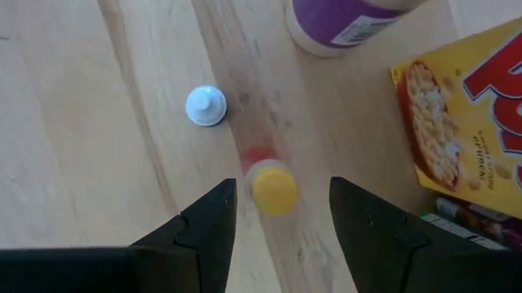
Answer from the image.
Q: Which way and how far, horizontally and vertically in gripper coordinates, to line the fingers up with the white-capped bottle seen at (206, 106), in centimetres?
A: To line the gripper up with the white-capped bottle seen at (206, 106) in its own frame, it should move 3.0 cm to the left and 2.9 cm up.
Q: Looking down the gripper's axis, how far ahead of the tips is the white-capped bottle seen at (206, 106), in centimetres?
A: 1.4 cm more.
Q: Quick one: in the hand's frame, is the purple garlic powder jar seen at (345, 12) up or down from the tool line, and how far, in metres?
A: For the arm to point straight at the purple garlic powder jar seen at (345, 12), its up/down shift in the gripper's own frame is 0.063 m up.
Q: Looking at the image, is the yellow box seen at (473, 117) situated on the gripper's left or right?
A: Right for the yellow box seen at (473, 117).
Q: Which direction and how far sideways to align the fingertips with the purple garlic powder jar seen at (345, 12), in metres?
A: Just about 0.022 m to the right.
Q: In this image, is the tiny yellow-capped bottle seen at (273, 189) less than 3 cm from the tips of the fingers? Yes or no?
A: Yes.
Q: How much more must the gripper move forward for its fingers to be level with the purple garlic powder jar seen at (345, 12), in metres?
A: The purple garlic powder jar seen at (345, 12): 0.013 m.
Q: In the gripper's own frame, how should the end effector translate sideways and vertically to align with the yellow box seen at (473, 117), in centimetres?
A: The alignment correction needed for the yellow box seen at (473, 117) in gripper coordinates is 7.5 cm to the right and 2.5 cm up.
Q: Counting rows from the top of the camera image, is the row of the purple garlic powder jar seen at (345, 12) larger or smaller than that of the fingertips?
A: The row number is smaller for the purple garlic powder jar seen at (345, 12).
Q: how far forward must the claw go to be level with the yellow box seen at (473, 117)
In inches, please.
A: Roughly 0.4 in.
